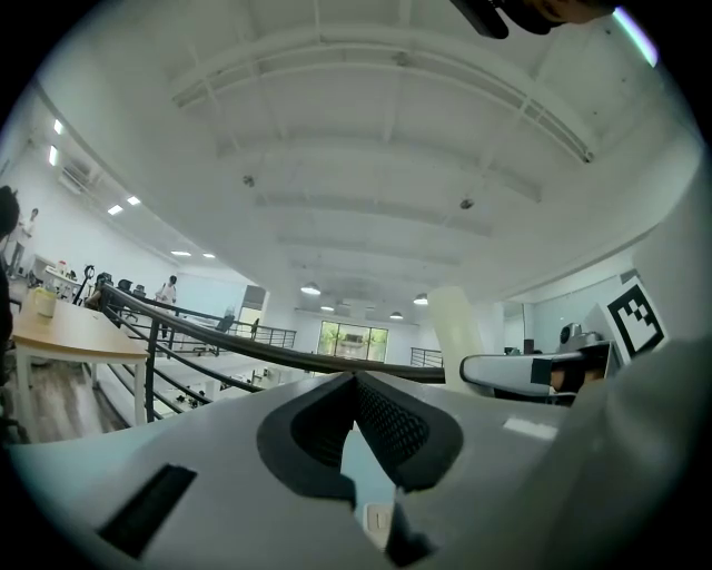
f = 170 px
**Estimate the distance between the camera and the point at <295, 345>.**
7.04 metres, roughly.

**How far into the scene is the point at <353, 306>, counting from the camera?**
It's roughly 7.11 metres from the lens.

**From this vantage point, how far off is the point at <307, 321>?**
7.37 metres or so.

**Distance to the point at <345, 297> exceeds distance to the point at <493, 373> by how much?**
Estimated 7.29 metres.

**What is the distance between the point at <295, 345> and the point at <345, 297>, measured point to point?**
Approximately 3.14 metres.

